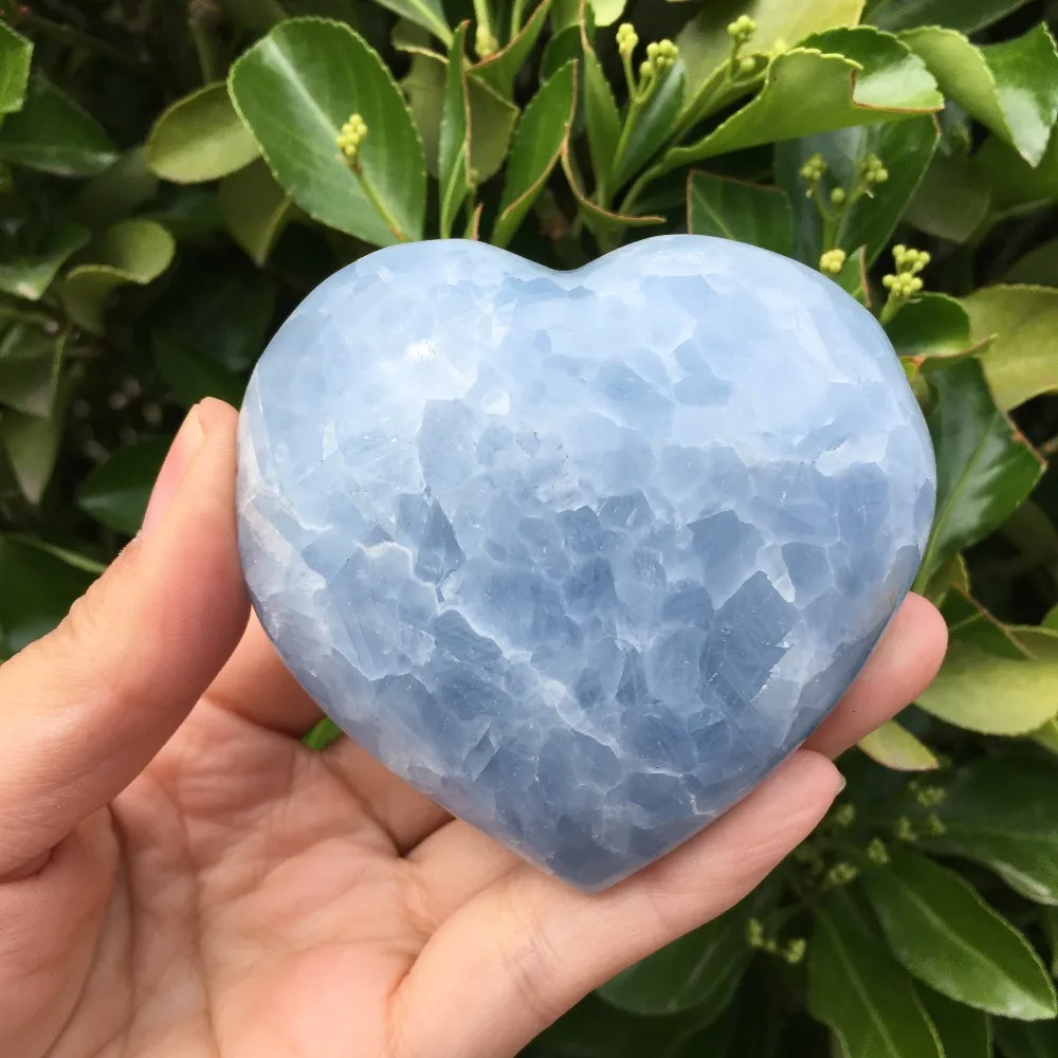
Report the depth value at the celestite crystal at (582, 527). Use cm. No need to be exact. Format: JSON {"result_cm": 24}
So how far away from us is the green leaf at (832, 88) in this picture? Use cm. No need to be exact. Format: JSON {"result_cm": 25}
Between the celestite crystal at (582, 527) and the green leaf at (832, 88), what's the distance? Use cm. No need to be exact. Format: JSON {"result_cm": 7}
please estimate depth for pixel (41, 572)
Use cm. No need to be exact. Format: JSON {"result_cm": 32}
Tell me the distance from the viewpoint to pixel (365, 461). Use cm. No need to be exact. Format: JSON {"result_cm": 24}
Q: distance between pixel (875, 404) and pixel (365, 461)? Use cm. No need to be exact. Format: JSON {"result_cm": 7}
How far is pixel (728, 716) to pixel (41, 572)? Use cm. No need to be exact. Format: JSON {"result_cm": 14}
